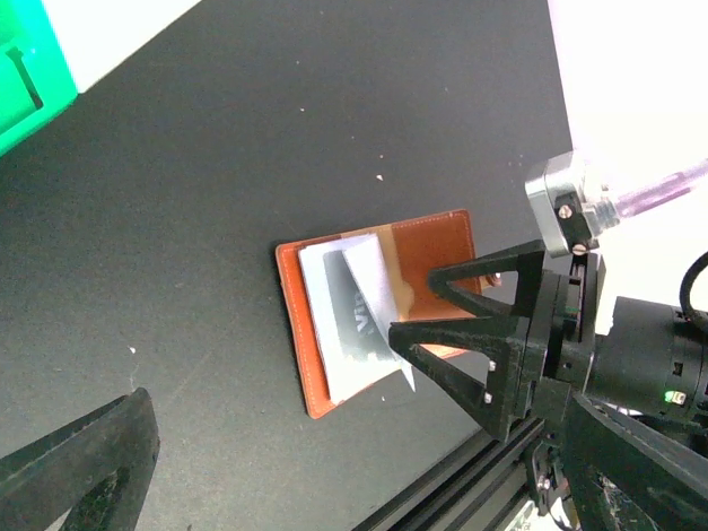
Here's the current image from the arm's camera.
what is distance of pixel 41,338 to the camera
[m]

It's about 0.172 m away.

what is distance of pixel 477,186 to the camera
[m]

It's about 0.448 m away.

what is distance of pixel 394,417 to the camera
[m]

It's about 0.316 m away.

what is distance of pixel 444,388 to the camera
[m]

It's about 0.240 m away.

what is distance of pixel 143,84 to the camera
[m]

It's about 0.214 m away.

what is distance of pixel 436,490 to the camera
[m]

It's about 0.341 m away.

